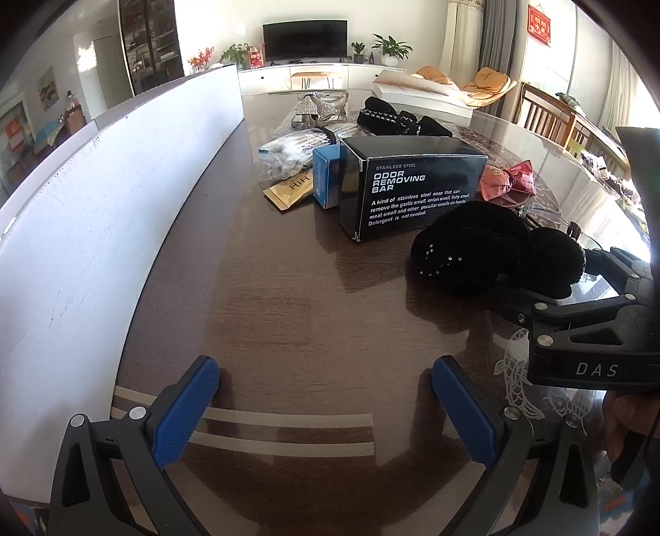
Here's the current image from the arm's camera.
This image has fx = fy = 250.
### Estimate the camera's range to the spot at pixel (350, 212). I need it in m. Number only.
0.147

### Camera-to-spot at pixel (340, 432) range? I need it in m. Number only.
0.097

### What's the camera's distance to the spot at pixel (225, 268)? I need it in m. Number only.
0.150

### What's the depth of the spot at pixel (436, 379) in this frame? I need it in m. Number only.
0.103

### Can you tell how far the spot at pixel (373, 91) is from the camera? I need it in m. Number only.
0.455

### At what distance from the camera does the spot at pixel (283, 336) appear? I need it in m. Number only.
0.124

